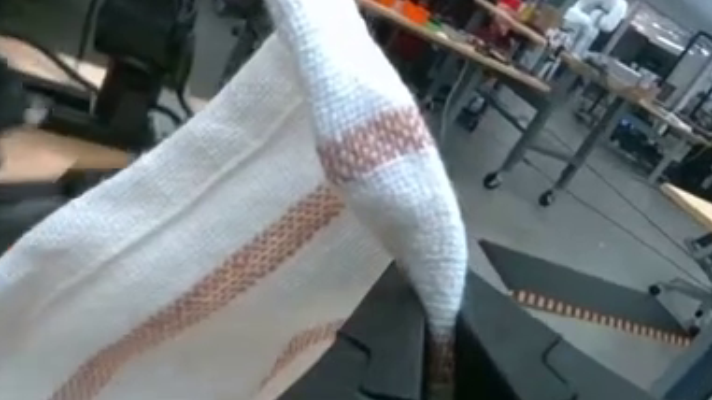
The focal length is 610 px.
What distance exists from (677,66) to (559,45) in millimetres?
1979

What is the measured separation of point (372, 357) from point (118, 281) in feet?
0.252

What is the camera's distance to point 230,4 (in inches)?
162.86

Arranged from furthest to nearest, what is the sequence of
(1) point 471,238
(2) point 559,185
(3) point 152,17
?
(2) point 559,185, (1) point 471,238, (3) point 152,17

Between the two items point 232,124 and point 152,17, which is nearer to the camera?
point 232,124

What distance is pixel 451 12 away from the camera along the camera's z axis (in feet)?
13.404

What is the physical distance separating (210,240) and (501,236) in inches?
135.75

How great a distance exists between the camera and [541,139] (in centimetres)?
441.3

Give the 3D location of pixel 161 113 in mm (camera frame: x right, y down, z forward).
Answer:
(-209, -94, 654)

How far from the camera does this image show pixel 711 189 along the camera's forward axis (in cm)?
510.3

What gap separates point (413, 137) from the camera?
3.74 inches

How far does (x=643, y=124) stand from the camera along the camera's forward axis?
5444 millimetres

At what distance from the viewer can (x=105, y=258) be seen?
0.127 meters

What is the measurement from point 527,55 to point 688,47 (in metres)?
2.034

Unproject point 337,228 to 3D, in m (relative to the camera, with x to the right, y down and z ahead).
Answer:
(-0.003, 0.005, 0.116)

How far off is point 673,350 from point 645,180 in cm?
237.7

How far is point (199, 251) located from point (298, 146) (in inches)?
1.17

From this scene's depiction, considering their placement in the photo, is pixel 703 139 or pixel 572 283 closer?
pixel 572 283

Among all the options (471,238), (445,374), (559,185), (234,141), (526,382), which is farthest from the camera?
(559,185)

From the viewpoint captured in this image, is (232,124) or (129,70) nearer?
(232,124)

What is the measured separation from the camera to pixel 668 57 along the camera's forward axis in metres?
4.991

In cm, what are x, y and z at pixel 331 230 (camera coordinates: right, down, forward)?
(-0.5, 0.6, 11.6)

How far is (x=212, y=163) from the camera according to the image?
12.4cm
